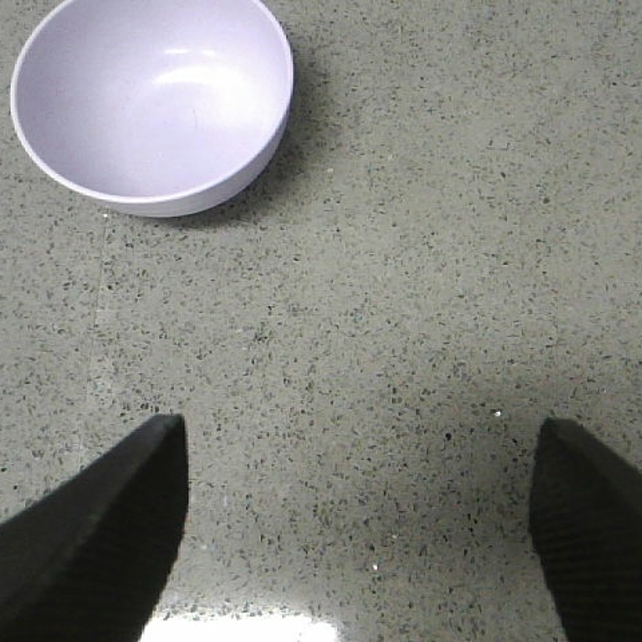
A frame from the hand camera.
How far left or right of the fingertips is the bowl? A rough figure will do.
Left 0.12m

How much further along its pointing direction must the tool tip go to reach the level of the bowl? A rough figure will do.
About 0.29m

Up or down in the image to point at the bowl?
Up

